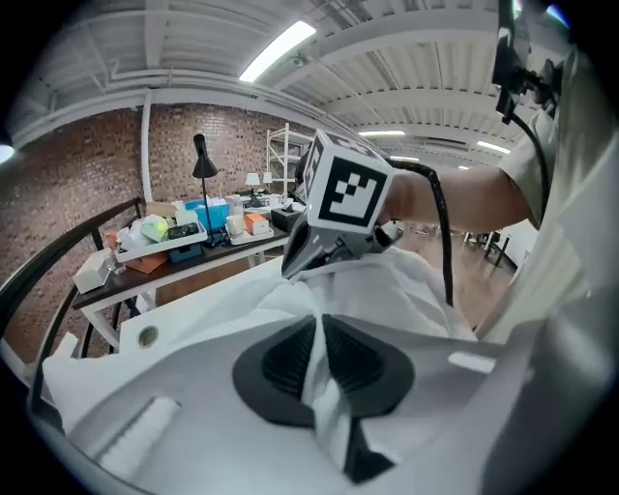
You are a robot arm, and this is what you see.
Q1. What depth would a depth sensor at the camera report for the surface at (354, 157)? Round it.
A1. I'd say 4 inches.

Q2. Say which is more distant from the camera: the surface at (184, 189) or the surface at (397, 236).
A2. The surface at (184, 189) is the farther one.

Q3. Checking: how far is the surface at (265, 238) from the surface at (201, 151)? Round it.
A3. Approximately 20 inches.

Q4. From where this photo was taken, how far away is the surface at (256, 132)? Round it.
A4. Its depth is about 91 inches.

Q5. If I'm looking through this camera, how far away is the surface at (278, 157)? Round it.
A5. The camera is 95 inches from the surface at (278, 157).

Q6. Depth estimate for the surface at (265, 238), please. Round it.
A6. It's roughly 29 inches from the lens.

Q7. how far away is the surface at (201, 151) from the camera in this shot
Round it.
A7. Estimated at 18 inches.

